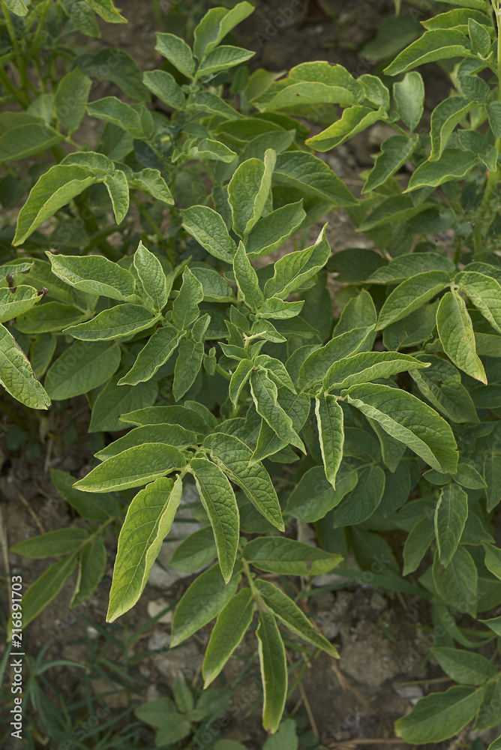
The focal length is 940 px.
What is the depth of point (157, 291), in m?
0.438
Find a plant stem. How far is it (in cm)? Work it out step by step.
Pixel: (252, 585)
Endpoints: (242, 558), (261, 614)
Size in the image = sqrt((261 - 242)^2 + (614 - 558)^2) = 59 px
Physical size ≈ 3.0 cm
Depth = focal length * physical size / size in the image = 940 * 3.0 / 59 = 47.8 cm
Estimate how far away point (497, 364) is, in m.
0.497
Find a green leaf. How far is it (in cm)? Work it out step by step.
Pixel: (141, 541)
Endpoints: (111, 622), (166, 446)
Size in the image = sqrt((166 - 111)^2 + (622 - 446)^2) = 184 px
Physical size ≈ 7.7 cm
Depth = focal length * physical size / size in the image = 940 * 7.7 / 184 = 39.3 cm
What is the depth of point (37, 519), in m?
0.702
